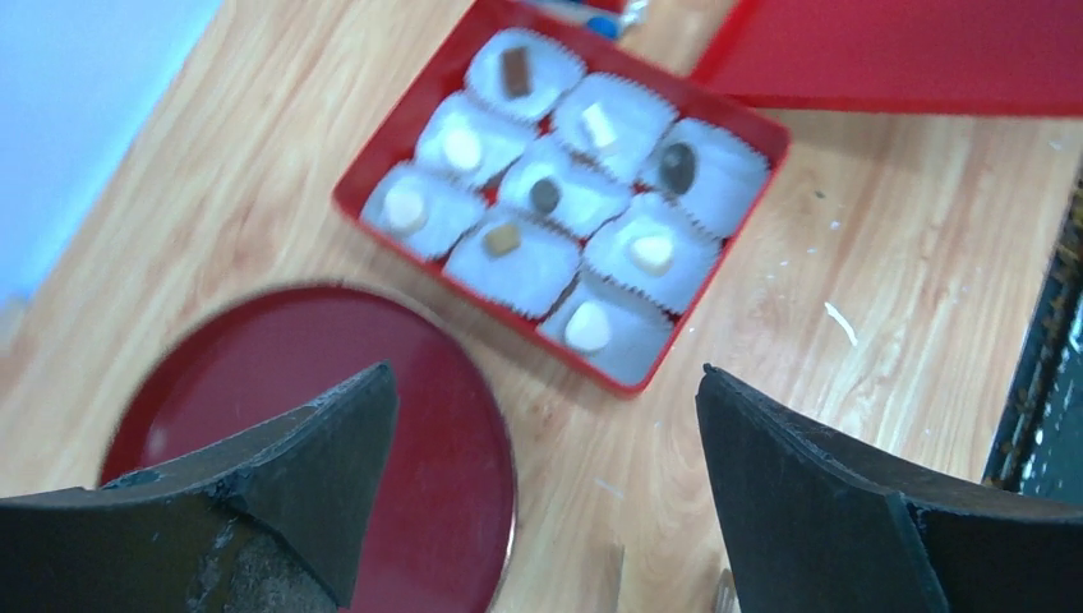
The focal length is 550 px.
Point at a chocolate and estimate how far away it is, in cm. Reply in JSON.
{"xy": [512, 58], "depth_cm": 43.2}
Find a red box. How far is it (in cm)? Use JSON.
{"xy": [750, 124], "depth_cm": 36.8}
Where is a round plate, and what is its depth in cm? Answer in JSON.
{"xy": [299, 337], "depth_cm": 41.8}
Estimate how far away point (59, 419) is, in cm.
42.9
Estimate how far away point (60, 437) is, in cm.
42.6
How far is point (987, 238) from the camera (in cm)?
38.0
